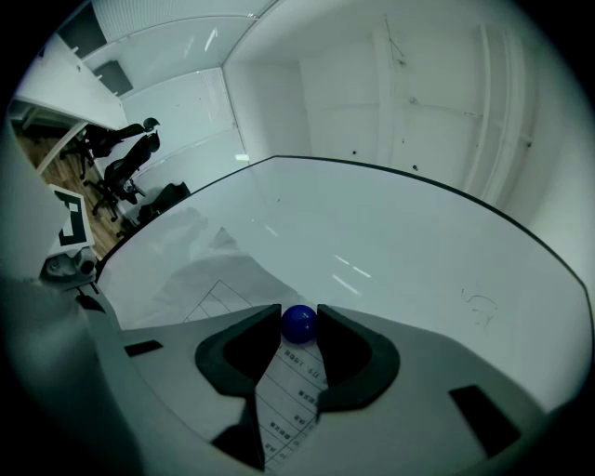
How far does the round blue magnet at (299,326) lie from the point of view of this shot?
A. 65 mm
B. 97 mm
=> B.
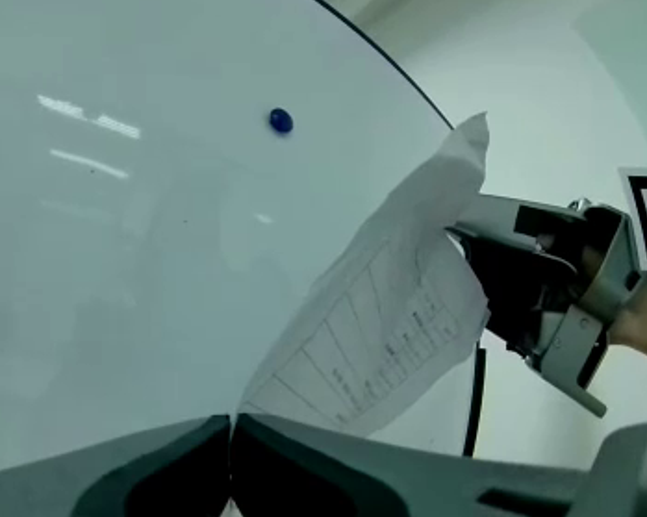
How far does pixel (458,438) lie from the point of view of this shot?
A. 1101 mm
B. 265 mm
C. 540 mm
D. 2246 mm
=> C.
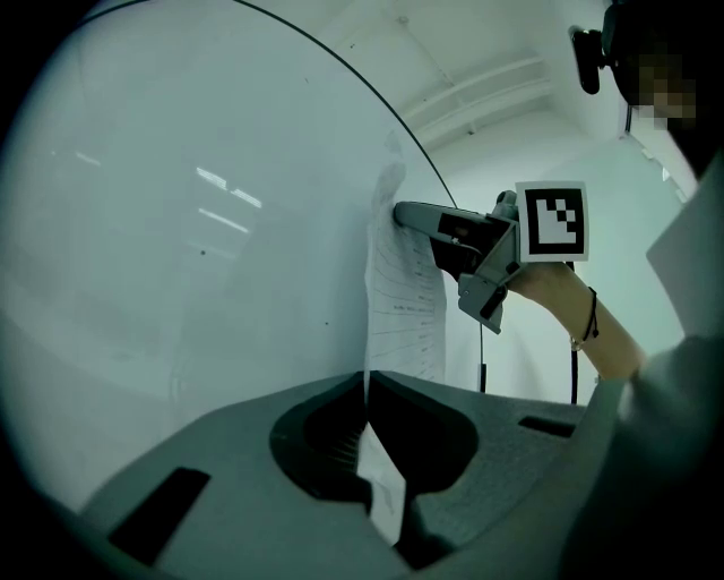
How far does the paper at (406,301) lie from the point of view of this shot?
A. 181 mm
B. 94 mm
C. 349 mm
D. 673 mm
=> A.
